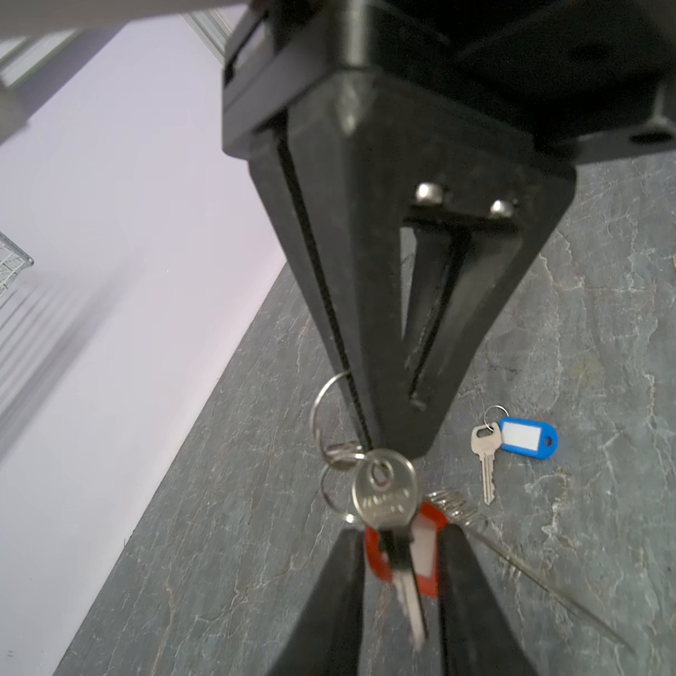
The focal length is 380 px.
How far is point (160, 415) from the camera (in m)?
0.554
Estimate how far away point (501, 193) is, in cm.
7.9
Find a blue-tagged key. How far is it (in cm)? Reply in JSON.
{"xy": [530, 437], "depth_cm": 25.7}
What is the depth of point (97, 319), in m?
0.510
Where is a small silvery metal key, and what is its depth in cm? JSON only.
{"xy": [485, 444], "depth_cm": 27.8}
